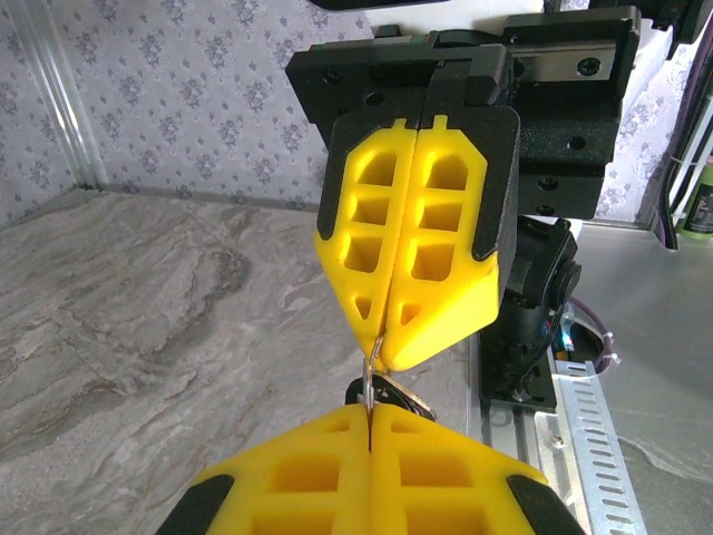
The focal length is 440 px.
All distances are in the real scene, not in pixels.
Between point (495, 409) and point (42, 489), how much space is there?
385 millimetres

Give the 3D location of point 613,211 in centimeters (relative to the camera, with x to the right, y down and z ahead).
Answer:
(40.9, -9.3, 70.6)

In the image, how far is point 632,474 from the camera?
0.356 meters

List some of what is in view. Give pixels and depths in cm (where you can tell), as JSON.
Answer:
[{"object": "keyring", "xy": [374, 373]}, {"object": "dark key", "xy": [396, 392], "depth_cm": 11.5}]

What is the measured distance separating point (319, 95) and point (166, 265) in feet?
1.696

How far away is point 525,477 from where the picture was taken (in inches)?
2.49

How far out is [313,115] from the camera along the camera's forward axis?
0.154 meters

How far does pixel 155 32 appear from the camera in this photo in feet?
2.271

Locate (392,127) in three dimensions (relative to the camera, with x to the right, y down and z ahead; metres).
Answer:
(0.008, -0.039, 0.120)

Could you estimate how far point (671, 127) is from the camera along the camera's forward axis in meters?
0.622

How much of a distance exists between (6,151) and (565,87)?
0.868 m

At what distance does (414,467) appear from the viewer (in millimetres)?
72

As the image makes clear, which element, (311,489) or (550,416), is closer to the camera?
(311,489)

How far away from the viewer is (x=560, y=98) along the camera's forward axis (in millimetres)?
133

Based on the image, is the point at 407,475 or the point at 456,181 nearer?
the point at 407,475

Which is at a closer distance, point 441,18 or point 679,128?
point 441,18

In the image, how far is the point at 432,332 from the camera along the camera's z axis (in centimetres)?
11.3

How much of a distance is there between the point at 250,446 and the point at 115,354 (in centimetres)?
19.6
